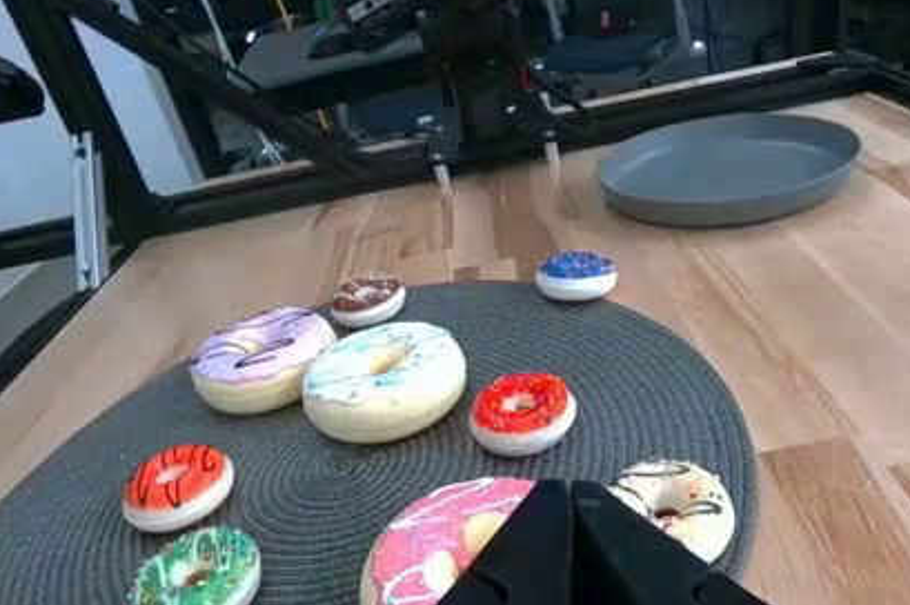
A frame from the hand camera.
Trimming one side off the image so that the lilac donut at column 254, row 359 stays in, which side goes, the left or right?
right

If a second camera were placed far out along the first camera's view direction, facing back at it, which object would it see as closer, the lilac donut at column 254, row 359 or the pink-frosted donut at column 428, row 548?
the lilac donut

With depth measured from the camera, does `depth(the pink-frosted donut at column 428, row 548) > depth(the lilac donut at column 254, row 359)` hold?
no

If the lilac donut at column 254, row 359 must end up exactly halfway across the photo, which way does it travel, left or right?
right

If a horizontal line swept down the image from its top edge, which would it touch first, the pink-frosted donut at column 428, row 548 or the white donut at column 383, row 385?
the white donut

